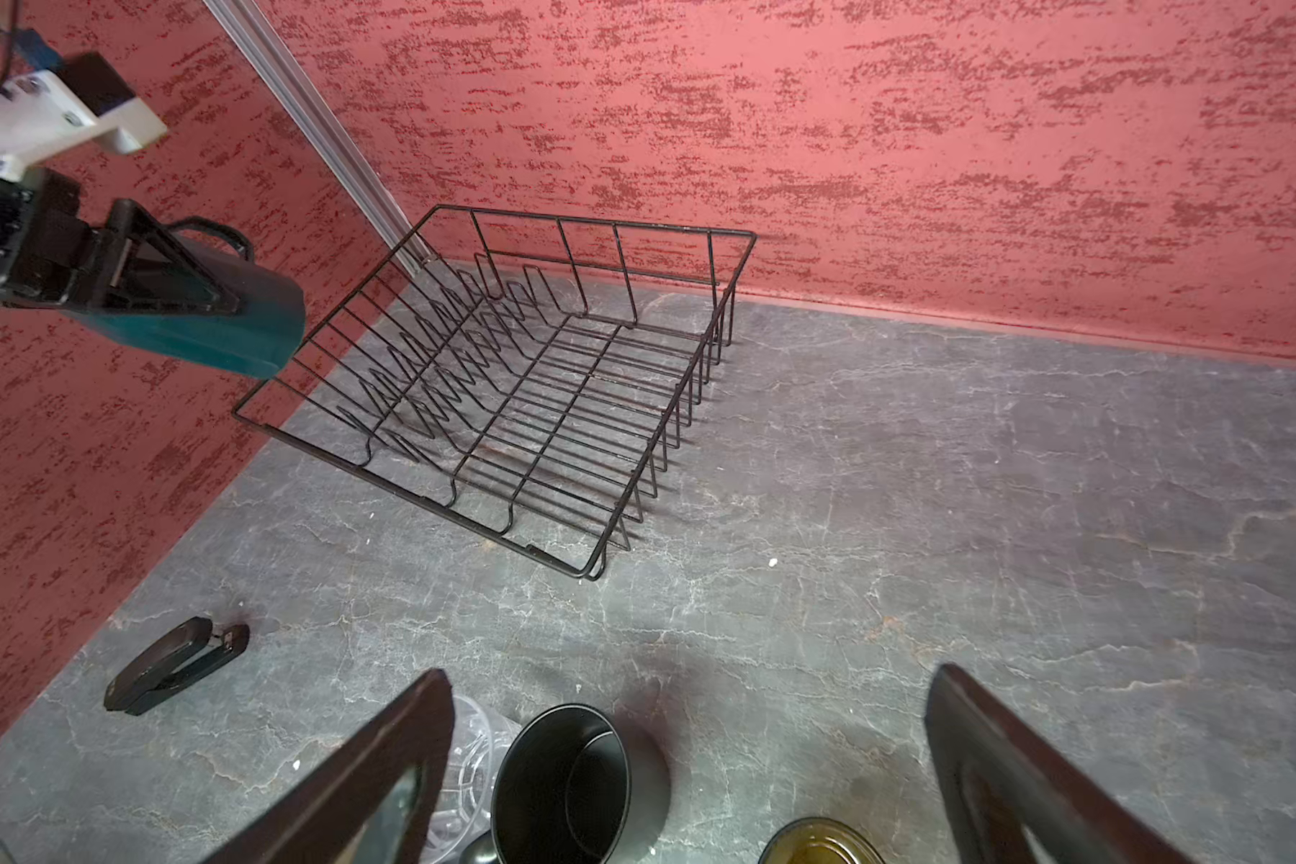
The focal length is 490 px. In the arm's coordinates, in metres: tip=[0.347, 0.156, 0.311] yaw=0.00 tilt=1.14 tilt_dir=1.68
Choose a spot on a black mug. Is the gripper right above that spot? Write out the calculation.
Black mug: at (583, 787)
Going straight down, the gripper lands at: (785, 795)
Gap right in the picture ≈ -0.141 m
Gap up in the picture ≈ 0.005 m
Picture right, in the arm's axes = (cos(yaw), sin(yaw)) = (cos(0.00), sin(0.00)) = (1.000, 0.000)
Picture up, in the arm's axes = (-sin(yaw), cos(yaw)) = (0.000, 1.000)
Move = gap right × picture right + gap up × picture up = -0.141 × (1.000, 0.000) + 0.005 × (0.000, 1.000) = (-0.141, 0.005) m
Target = tip + move = (0.347, 0.156) + (-0.141, 0.005) = (0.206, 0.161) m
Length of the move = √((-0.141)² + 0.005²) = 0.141 m
Lined up (within 0.02 m)? 0.141 ≥ 0.02, so no
